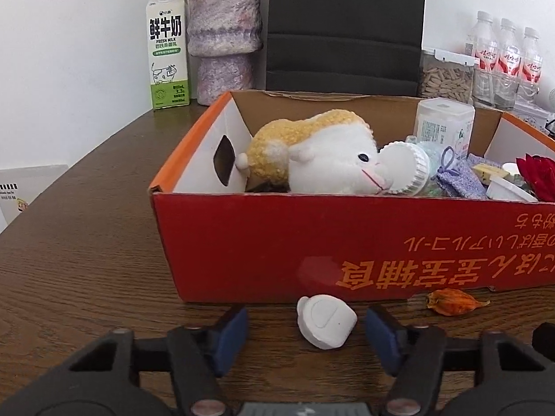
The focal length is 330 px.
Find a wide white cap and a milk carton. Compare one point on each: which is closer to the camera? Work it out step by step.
Wide white cap: at (325, 320), depth: about 15.6 cm
Milk carton: at (165, 10), depth: about 44.7 cm
Comparison: 15.6 < 44.7
Answer: wide white cap
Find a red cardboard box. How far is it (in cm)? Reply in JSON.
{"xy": [234, 245], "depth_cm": 14.9}
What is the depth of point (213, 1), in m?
0.422
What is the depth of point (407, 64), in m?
0.482
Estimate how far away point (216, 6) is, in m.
0.427
